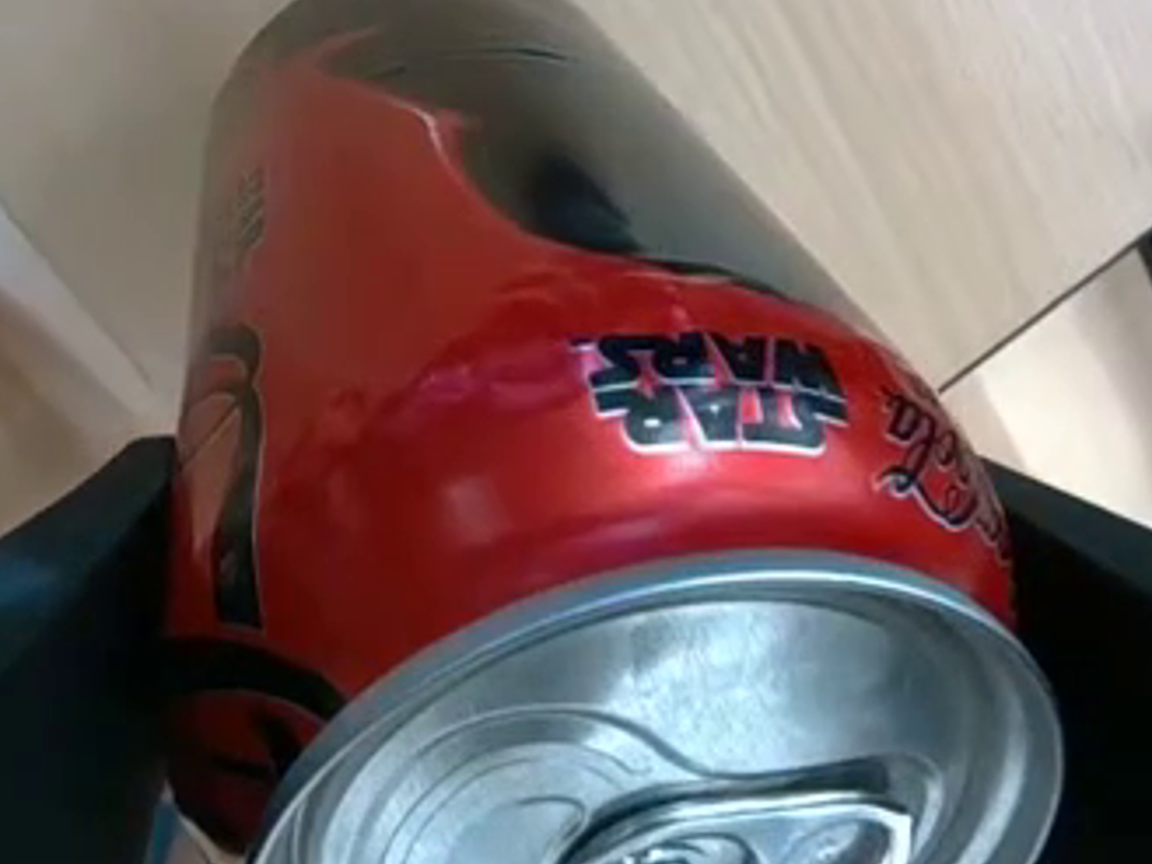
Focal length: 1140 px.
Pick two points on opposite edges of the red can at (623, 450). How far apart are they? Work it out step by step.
True size: about 5.5 cm
Endpoints: (182, 454), (963, 448)
Apparent size = sqrt((963 - 182)^2 + (454 - 448)^2) = 781 px
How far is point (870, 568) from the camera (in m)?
0.06
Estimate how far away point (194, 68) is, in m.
0.18
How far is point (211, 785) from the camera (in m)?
0.07
